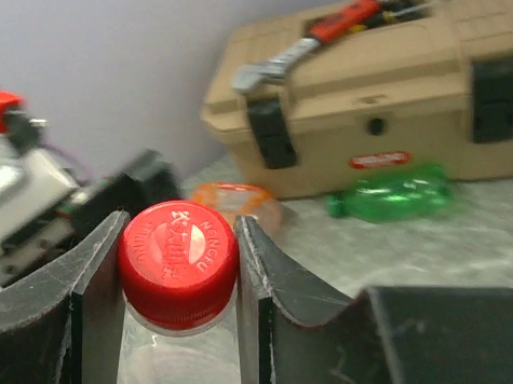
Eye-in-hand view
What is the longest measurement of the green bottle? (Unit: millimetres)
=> 160 millimetres
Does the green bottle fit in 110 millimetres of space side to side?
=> Yes
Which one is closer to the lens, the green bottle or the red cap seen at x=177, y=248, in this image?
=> The red cap
